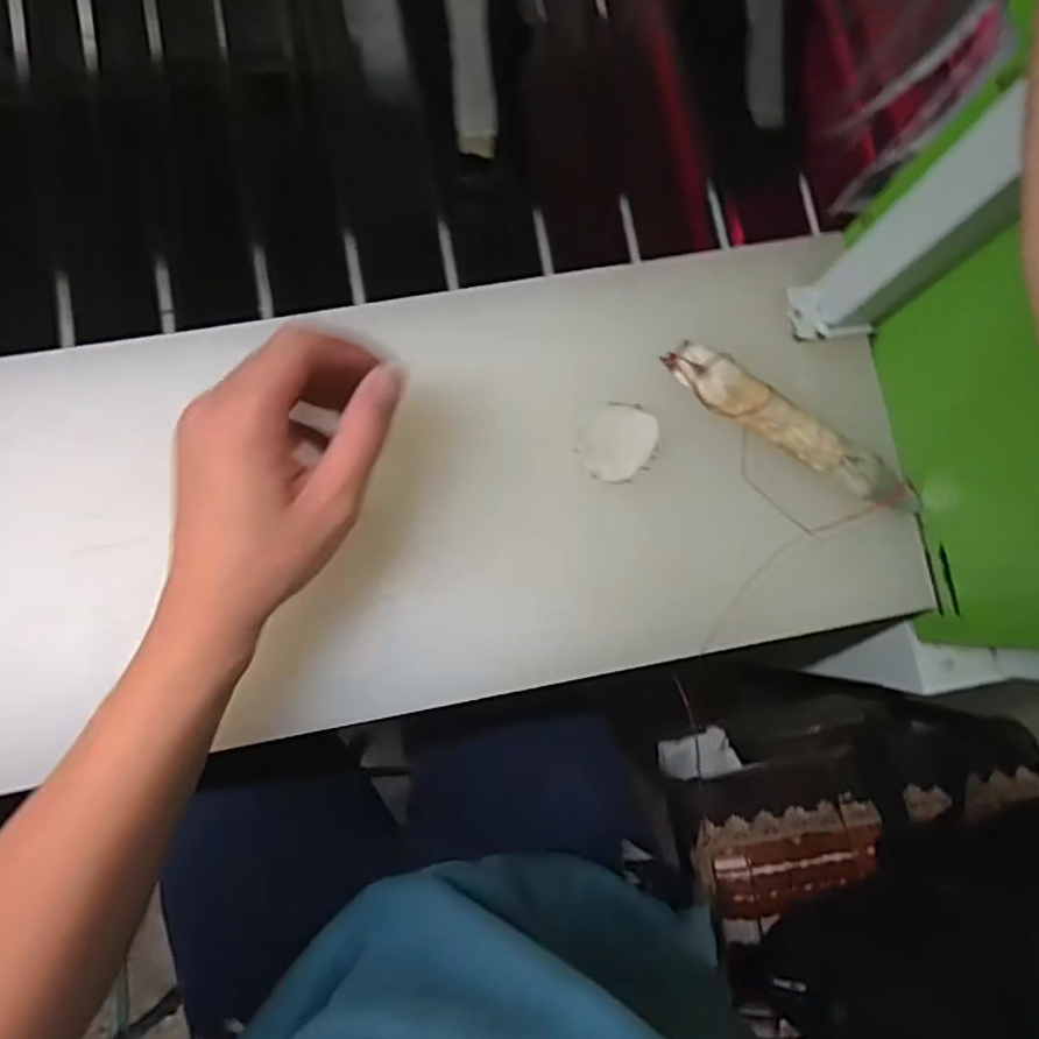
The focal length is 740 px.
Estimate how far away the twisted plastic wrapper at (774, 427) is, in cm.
43.1
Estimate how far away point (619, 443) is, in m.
0.431
